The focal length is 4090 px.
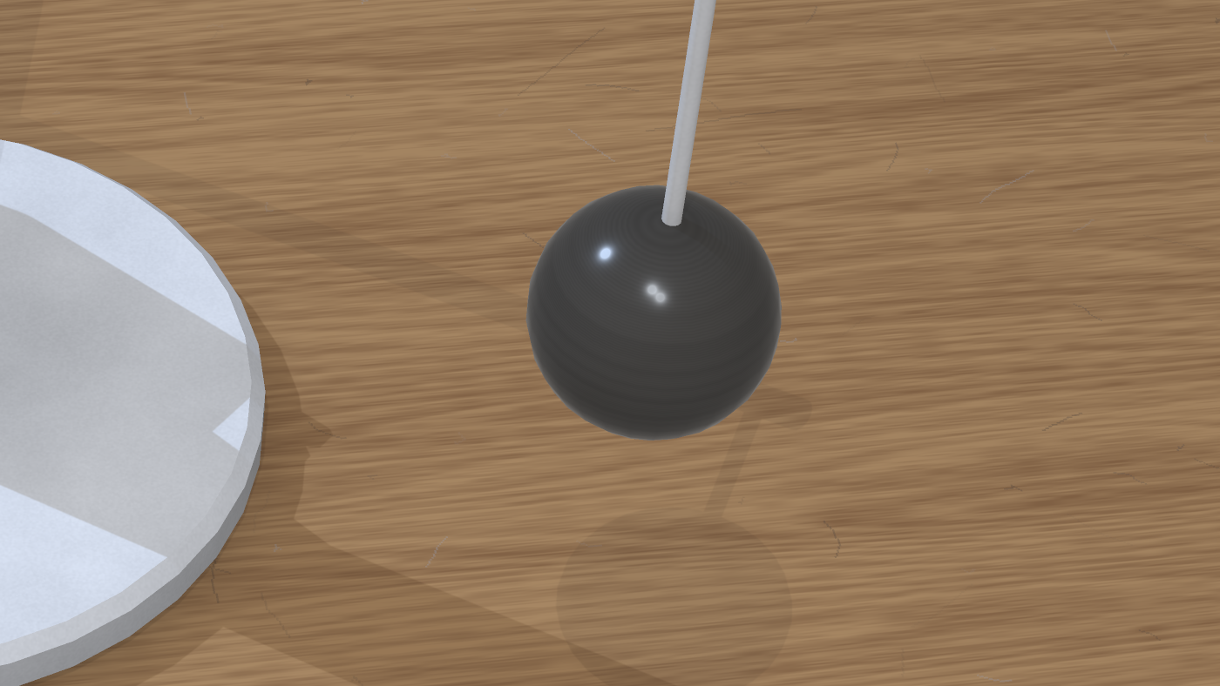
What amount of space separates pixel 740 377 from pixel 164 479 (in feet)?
0.66

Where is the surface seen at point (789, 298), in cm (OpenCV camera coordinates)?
(4.0, -1.0, 91.2)

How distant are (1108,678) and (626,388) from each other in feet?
0.69

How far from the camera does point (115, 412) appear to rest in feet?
2.79

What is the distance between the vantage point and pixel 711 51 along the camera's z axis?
0.97 m

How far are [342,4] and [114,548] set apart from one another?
18.9cm

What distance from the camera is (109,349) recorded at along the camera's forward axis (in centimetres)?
86.2

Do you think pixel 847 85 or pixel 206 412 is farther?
pixel 847 85

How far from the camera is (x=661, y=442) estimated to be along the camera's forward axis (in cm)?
87.8

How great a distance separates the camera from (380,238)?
0.91 metres

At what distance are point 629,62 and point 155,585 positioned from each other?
204 mm

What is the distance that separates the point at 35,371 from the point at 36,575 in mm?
56

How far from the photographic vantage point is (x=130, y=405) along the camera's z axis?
85.2cm

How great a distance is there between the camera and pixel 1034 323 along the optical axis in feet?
3.00

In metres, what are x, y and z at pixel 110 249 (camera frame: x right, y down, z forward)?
(-0.108, -0.020, 0.882)

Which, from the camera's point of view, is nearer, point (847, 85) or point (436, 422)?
point (436, 422)

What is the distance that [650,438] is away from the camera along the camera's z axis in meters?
0.68

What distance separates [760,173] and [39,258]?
0.17 m

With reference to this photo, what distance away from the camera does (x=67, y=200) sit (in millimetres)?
891

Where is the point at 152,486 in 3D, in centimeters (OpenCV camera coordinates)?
(-9.4, 2.9, 83.7)
